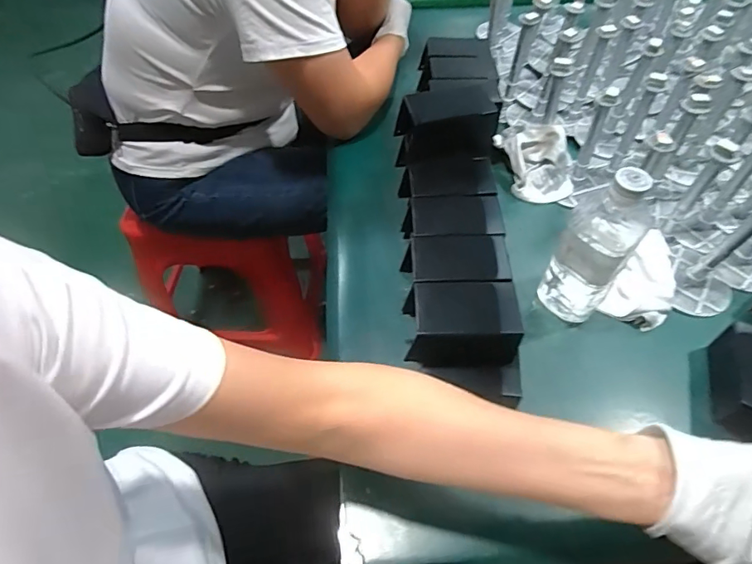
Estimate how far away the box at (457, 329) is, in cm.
44.5
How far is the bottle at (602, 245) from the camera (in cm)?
48.5
